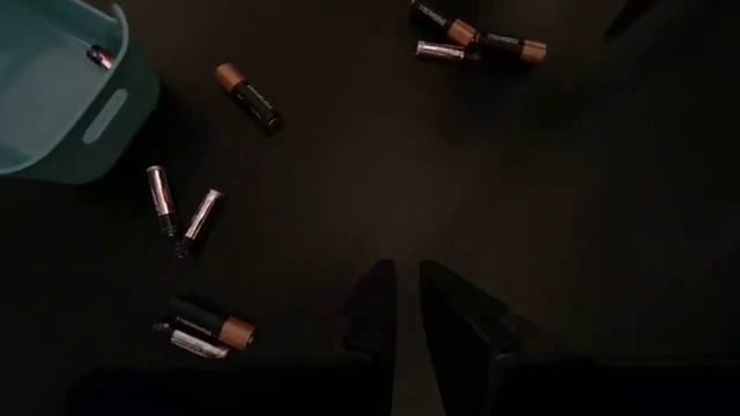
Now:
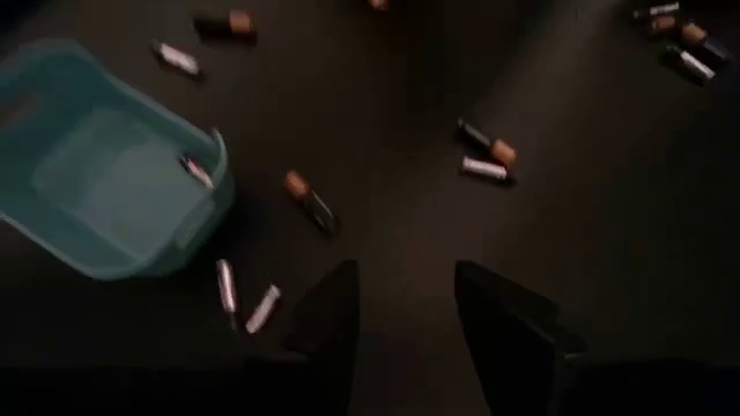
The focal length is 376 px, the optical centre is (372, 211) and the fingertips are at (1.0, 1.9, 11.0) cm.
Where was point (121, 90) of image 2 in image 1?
out of view
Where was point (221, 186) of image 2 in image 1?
[126, 69]
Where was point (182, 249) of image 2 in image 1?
[89, 144]
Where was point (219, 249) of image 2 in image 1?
[150, 156]
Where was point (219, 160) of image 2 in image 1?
[122, 40]
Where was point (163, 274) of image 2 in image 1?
[83, 182]
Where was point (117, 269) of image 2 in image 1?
[12, 169]
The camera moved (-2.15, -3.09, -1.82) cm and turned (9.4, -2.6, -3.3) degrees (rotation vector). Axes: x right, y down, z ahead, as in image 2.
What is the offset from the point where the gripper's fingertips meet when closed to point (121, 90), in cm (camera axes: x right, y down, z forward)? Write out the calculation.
Same point in image 1: out of view, so can't triangulate
Estimated depth ≈ 25.9 cm
Right of the camera ≈ -17.5 cm
Down from the camera ≈ -8.4 cm
From the fingertips = (right, down, depth) − fingertips = (-17.5, -8.4, 25.9) − (1.0, 1.9, 11.0) = (-18.5, -10.3, 14.9) cm
Between the fingers? no
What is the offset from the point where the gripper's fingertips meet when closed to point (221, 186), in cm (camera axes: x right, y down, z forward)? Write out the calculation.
Same point in image 1: (126, 69)
Lens distortion: small
Without the rotation = (126, 69) rotated by (-9.4, 2.6, 3.3) degrees = (167, 127)
Parallax in y = 127 − 186 = -59 px
Pixels from centre = 127 − 211 = -84 px
Depth = (focal length × move down − pixels from centre × move ahead) ÷ parallax = (376 × (-3.09) − (-84) × (-1.82)) ÷ (-59) = (-1161.84 − 152.88) ÷ (-59) = -1314.72 ÷ (-59) = 22.3 cm
Right of the camera = (x − centre x) × depth ÷ focal length = (221 − 372) × 22.3 ÷ 376 = -9.0 cm
Down from the camera = (y − centre y) × depth ÷ focal length = (186 − 211) × 22.3 ÷ 376 = -1.5 cm
From the fingertips = (right, down, depth) − fingertips = (-9.0, -1.5, 22.3) − (1.0, 1.9, 11.0) = (-10.0, -3.4, 11.3) cm
Between the fingers? no
